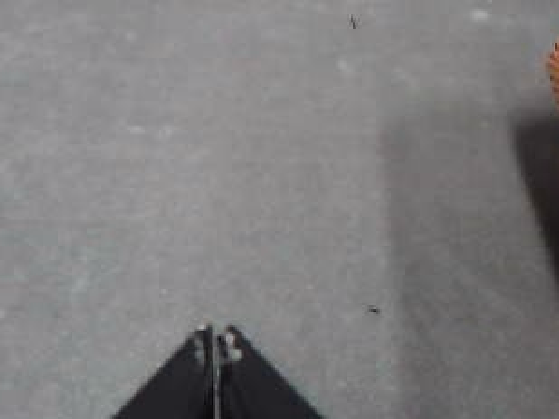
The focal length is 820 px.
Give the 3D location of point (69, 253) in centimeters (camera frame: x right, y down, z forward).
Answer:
(-8.6, 1.8, 33.2)

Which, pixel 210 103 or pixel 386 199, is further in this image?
pixel 210 103

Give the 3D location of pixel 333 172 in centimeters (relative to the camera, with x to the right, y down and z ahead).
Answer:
(2.5, -1.7, 37.8)

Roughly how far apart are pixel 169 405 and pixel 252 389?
0.038 feet

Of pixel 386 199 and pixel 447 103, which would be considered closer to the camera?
pixel 386 199

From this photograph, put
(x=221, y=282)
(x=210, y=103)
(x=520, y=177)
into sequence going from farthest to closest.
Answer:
(x=210, y=103), (x=520, y=177), (x=221, y=282)

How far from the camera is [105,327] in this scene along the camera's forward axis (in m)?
0.300

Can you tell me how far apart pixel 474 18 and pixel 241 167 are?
0.672ft

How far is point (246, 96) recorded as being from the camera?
1.416ft

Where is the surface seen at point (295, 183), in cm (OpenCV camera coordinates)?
(0.7, -1.2, 37.1)

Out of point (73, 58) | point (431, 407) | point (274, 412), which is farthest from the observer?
point (73, 58)

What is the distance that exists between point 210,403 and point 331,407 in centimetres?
17.1

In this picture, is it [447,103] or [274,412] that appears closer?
[274,412]

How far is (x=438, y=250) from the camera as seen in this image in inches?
13.25

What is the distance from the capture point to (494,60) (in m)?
0.463

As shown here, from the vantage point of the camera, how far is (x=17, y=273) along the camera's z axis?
0.321 m

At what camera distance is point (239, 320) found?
0.999ft

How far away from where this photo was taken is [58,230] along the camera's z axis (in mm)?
343

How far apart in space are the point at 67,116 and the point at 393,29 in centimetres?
20.1

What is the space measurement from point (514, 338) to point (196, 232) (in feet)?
0.428

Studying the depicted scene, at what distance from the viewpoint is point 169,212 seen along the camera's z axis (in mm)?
353

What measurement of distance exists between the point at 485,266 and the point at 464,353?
0.159ft

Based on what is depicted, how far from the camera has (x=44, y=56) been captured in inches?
18.28
